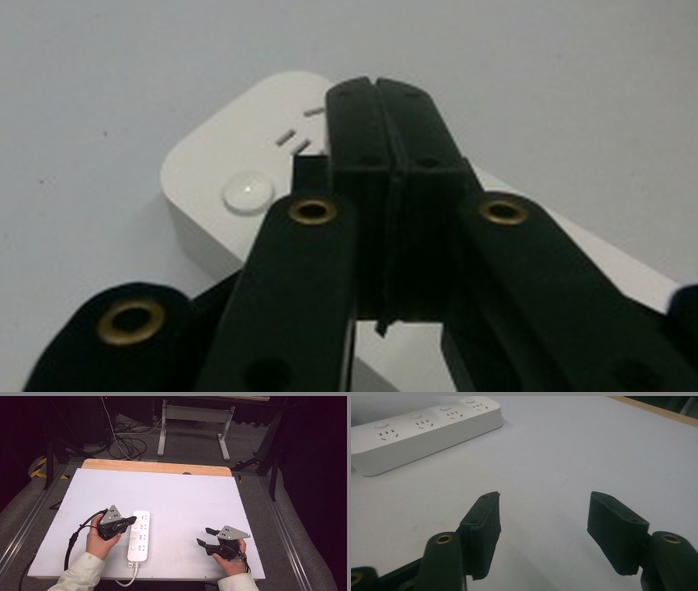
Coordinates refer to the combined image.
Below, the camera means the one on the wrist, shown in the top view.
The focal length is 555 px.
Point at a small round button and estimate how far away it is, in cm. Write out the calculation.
Position in the image: (245, 192)
Edge pixels: (223, 193), (274, 193)
Apparent size = 274 - 223 = 51 px
Physical size: about 1.5 cm
Depth = focal length * physical size / apparent size = 555 * 1.5 / 51 = 16.3 cm
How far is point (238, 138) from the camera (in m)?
0.175
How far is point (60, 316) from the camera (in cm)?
17.1
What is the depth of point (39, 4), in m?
0.279
